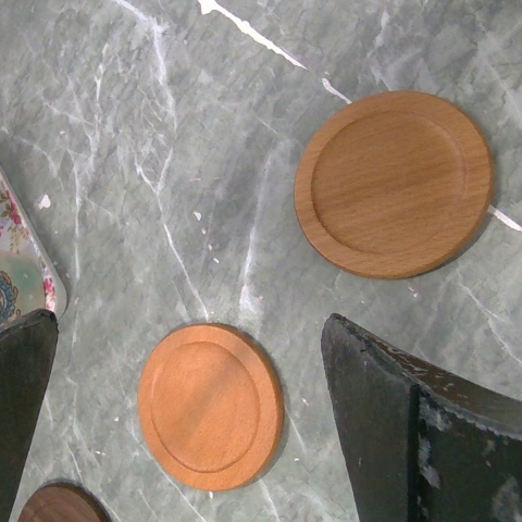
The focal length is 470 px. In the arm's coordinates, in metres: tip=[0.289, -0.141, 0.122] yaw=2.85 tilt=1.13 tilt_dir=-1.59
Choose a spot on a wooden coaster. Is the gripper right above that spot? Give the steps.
Wooden coaster: at (393, 182)
Spot straight below the gripper: (299, 330)
Error right in the picture: about 0.050 m
Error up in the picture: about 0.068 m
Picture right, in the arm's axes = (cos(yaw), sin(yaw)) = (cos(2.85), sin(2.85)) = (-0.958, 0.287)
Picture up, in the arm's axes = (-sin(yaw), cos(yaw)) = (-0.287, -0.958)
Move = error right * picture right + error up * picture up = 0.050 * (-0.958, 0.287) + 0.068 * (-0.287, -0.958) = (-0.067, -0.051) m
Goal = tip + move = (0.289, -0.141) + (-0.067, -0.051) = (0.222, -0.192) m
Distance to move = sqrt((-0.067)^2 + (-0.051)^2) = 0.084 m
Lined up (within 0.02 m)? 0.084 >= 0.02, so no
